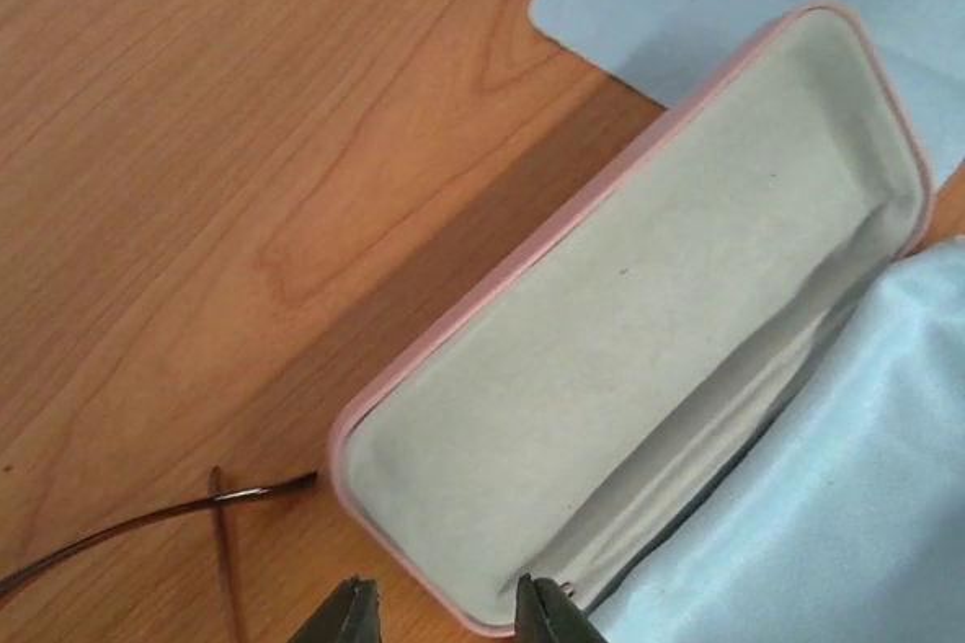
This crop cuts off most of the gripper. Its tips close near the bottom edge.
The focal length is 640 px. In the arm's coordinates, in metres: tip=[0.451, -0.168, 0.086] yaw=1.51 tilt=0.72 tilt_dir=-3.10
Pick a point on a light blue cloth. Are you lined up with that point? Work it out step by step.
Light blue cloth: pixel (796, 619)
Where the gripper would land if it went straight down: (466, 601)
Gap right in the picture ≈ 0.071 m
Gap up in the picture ≈ -0.004 m
Picture right, in the arm's axes = (cos(yaw), sin(yaw)) = (cos(1.51), sin(1.51)) = (0.061, 0.998)
Picture up, in the arm's axes = (-sin(yaw), cos(yaw)) = (-0.998, 0.061)
Move = gap right * picture right + gap up * picture up = 0.071 * (0.061, 0.998) + (-0.004) * (-0.998, 0.061) = (0.008, 0.071) m
Goal = tip + move = (0.451, -0.168) + (0.008, 0.071) = (0.459, -0.097) m
Distance to move = sqrt(0.008^2 + 0.071^2) = 0.071 m
Lined up (within 0.02 m)? 0.071 >= 0.02, so no
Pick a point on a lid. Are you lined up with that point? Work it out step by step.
Lid: pixel (564, 412)
Where the gripper would land if it went straight down: (466, 601)
Gap right in the picture ≈ 0.024 m
Gap up in the picture ≈ 0.045 m
Picture right, in the arm's axes = (cos(yaw), sin(yaw)) = (cos(1.51), sin(1.51)) = (0.061, 0.998)
Picture up, in the arm's axes = (-sin(yaw), cos(yaw)) = (-0.998, 0.061)
Move = gap right * picture right + gap up * picture up = 0.024 * (0.061, 0.998) + 0.045 * (-0.998, 0.061) = (-0.043, 0.027) m
Goal = tip + move = (0.451, -0.168) + (-0.043, 0.027) = (0.408, -0.141) m
Distance to move = sqrt((-0.043)^2 + 0.027^2) = 0.051 m
Lined up (within 0.02 m)? 0.051 >= 0.02, so no
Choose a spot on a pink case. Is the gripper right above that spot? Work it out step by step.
Pink case: pixel (680, 118)
Where the gripper would land if it went straight down: (466, 601)
Gap right in the picture ≈ 0.051 m
Gap up in the picture ≈ 0.104 m
Picture right, in the arm's axes = (cos(yaw), sin(yaw)) = (cos(1.51), sin(1.51)) = (0.061, 0.998)
Picture up, in the arm's axes = (-sin(yaw), cos(yaw)) = (-0.998, 0.061)
Move = gap right * picture right + gap up * picture up = 0.051 * (0.061, 0.998) + 0.104 * (-0.998, 0.061) = (-0.101, 0.057) m
Goal = tip + move = (0.451, -0.168) + (-0.101, 0.057) = (0.350, -0.111) m
Distance to move = sqrt((-0.101)^2 + 0.057^2) = 0.116 m
Lined up (within 0.02 m)? 0.116 >= 0.02, so no
